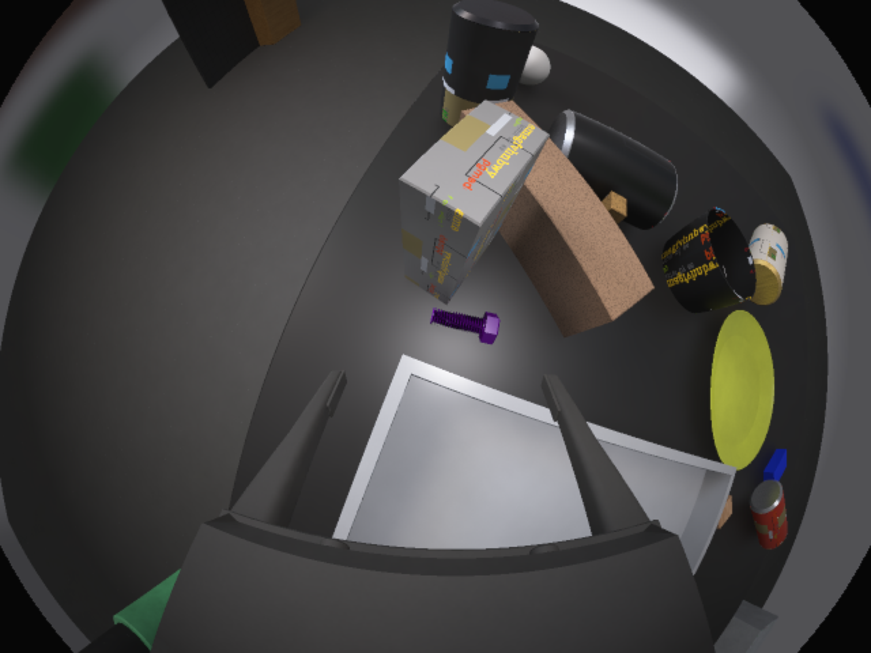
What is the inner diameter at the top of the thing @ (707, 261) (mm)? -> 89 millimeters
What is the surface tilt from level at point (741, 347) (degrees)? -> 0°
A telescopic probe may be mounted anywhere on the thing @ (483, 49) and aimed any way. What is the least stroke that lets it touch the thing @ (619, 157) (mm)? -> 41 millimeters
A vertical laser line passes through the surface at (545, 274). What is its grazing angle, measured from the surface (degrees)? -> 0°
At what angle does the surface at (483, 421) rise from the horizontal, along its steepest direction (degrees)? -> 0°
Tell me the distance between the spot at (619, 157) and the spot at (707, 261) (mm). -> 116 millimeters
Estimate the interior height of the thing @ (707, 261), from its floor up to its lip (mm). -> 65 millimeters
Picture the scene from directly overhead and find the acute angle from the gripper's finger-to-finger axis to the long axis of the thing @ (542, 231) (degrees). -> 59°
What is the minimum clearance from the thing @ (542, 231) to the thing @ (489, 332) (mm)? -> 41 millimeters
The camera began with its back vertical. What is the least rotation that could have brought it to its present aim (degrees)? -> 79°
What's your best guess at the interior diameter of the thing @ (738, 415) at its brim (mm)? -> 181 millimeters
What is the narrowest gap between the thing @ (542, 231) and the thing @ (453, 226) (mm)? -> 6 millimeters
